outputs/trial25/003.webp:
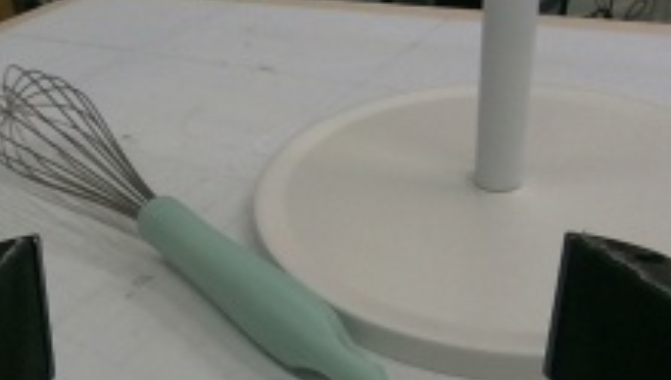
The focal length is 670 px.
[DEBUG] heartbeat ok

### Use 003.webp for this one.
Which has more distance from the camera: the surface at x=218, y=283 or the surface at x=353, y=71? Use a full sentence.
Of the surface at x=353, y=71 and the surface at x=218, y=283, the one sitting further away is the surface at x=353, y=71.

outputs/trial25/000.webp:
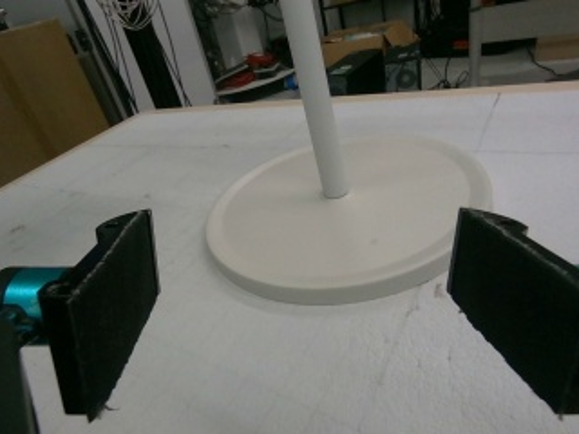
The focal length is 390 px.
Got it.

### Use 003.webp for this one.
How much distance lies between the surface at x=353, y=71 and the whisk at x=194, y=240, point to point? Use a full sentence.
The actual distance between the surface at x=353, y=71 and the whisk at x=194, y=240 is close to 0.231 m.

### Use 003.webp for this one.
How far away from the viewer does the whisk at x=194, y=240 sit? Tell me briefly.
The camera depth at the whisk at x=194, y=240 is 0.248 m.

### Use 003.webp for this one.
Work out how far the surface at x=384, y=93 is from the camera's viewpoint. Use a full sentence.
The distance between the lens and the surface at x=384, y=93 is 0.416 m.

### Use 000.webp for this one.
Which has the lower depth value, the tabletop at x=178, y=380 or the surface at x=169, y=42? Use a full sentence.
Between the tabletop at x=178, y=380 and the surface at x=169, y=42, the one that comes first in depth is the tabletop at x=178, y=380.

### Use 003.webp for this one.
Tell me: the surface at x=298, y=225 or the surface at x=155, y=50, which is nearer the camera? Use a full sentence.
The surface at x=298, y=225 and the surface at x=155, y=50 differ in depth, and the closer of them is the surface at x=298, y=225.

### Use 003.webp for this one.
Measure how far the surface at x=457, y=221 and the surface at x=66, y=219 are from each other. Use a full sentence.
distance from the surface at x=457, y=221 to the surface at x=66, y=219 is roughly 0.186 m

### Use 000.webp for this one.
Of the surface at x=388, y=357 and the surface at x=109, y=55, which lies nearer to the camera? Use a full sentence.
Between the surface at x=388, y=357 and the surface at x=109, y=55, the one that comes first in depth is the surface at x=388, y=357.

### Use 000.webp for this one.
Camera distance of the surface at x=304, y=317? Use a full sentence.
The distance between the lens and the surface at x=304, y=317 is 0.221 m.

